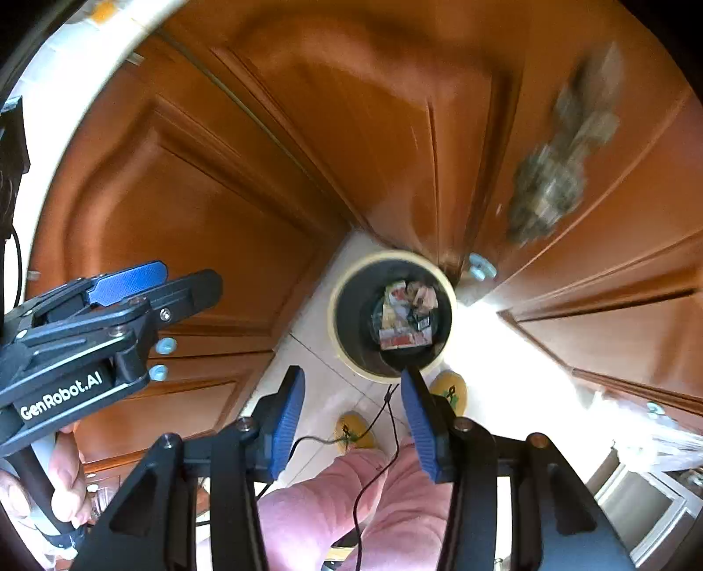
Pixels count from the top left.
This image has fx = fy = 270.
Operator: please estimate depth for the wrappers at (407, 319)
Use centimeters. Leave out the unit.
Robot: 65.2
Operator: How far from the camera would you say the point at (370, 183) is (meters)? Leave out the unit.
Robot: 0.298
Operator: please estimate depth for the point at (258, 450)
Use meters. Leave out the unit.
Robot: 0.069
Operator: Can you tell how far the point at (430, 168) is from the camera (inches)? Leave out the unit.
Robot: 6.9
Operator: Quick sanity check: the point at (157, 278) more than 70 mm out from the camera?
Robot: Yes
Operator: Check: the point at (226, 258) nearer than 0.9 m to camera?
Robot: Yes
